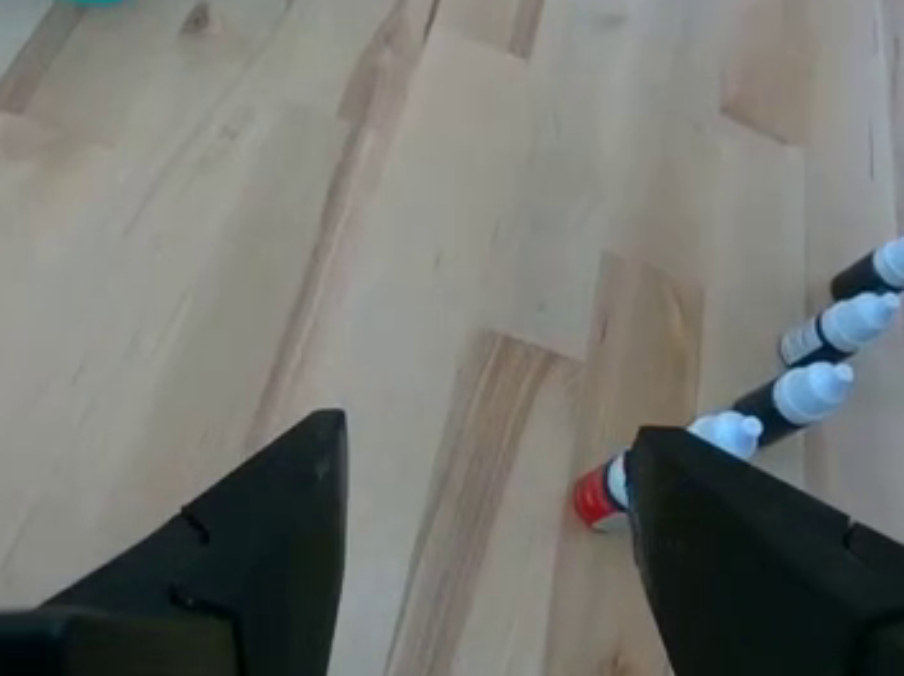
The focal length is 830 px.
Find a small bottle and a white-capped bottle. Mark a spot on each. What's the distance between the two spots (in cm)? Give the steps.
Small bottle: at (831, 338), depth ≈ 28.7 cm
White-capped bottle: at (790, 401), depth ≈ 26.4 cm
Gap in the image plane ≈ 3.2 cm
Depth gap = 28.7 - 26.4 = 2.3 cm
Straight-line distance = √(gap in the image plane² + depth gap²) = √(3.2² + 2.3²) = 3.9 cm
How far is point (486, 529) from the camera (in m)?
0.25
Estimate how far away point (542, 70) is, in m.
0.34
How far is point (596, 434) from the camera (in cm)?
27.5
